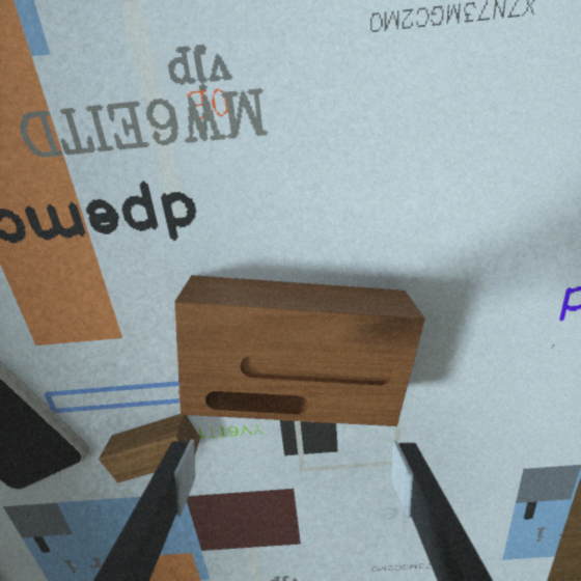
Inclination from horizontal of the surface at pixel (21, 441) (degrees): 0°
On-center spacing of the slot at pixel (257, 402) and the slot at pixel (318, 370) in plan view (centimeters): 3.9 centimeters
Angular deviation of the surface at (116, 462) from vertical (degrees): 90°
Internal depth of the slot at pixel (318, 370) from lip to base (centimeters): 0.4 centimeters
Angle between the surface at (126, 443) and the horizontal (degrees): 90°
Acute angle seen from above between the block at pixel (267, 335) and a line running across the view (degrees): 5°
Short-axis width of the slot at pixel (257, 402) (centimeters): 1.3 centimeters
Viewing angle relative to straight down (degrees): 24°
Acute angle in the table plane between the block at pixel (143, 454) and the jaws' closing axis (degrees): 20°
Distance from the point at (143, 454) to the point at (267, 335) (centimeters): 12.6 centimeters
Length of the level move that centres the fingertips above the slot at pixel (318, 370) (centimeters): 1.7 centimeters
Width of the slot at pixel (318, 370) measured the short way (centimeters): 1.4 centimeters
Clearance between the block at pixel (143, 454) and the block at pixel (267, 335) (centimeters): 3.0 centimeters
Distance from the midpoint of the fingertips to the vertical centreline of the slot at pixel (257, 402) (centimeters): 3.6 centimeters
